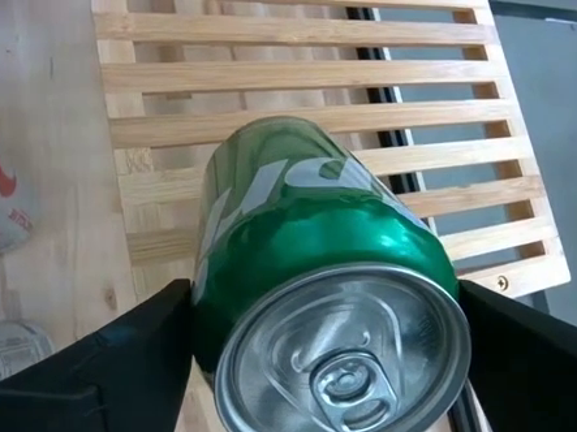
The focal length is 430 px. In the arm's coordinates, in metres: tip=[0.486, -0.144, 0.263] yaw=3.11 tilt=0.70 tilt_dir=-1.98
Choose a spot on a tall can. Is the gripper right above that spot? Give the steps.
Tall can: pixel (334, 346)
Spot straight below the gripper: (337, 302)
Gap right in the picture ≈ -0.009 m
Gap up in the picture ≈ -0.011 m
Picture right, in the arm's axes = (cos(yaw), sin(yaw)) = (cos(3.11), sin(3.11)) = (-1.000, 0.032)
Picture up, in the arm's axes = (-sin(yaw), cos(yaw)) = (-0.032, -1.000)
Move = gap right × picture right + gap up × picture up = -0.009 × (-1.000, 0.032) + (-0.011) × (-0.032, -1.000) = (0.009, 0.011) m
Goal = tip + move = (0.486, -0.144) + (0.009, 0.011) = (0.495, -0.133) m
Length of the move = √(0.009² + 0.011²) = 0.014 m
Lined up (within 0.02 m)? 0.014 < 0.02, so yes
